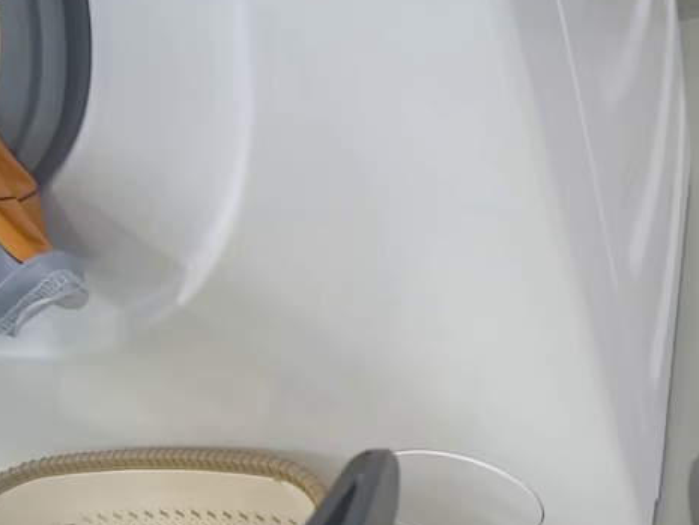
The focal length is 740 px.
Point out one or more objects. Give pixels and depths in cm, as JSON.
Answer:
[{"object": "round cover", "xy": [460, 495], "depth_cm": 37.2}]

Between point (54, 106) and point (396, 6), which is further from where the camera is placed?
point (54, 106)

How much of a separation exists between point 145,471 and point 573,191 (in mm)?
306

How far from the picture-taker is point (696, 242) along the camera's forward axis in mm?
528

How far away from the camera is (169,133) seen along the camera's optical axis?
0.287 meters

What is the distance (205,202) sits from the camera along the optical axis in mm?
295

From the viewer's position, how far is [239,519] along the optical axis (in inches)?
16.95

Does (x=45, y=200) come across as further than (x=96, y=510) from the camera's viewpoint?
No

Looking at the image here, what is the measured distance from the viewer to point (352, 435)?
364 millimetres

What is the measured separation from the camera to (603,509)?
1.115ft

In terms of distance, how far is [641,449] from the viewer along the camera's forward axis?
0.332m

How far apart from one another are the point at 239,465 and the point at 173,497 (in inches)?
2.64

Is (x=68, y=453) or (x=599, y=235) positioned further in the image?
(x=68, y=453)

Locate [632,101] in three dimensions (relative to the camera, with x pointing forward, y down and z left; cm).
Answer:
(33.0, -7.5, -12.8)

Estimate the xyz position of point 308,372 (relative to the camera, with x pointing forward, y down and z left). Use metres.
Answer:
(0.337, 0.050, 0.017)

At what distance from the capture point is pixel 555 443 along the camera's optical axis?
0.315 metres

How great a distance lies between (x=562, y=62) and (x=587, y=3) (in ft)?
0.145

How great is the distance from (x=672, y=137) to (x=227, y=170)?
31.9cm
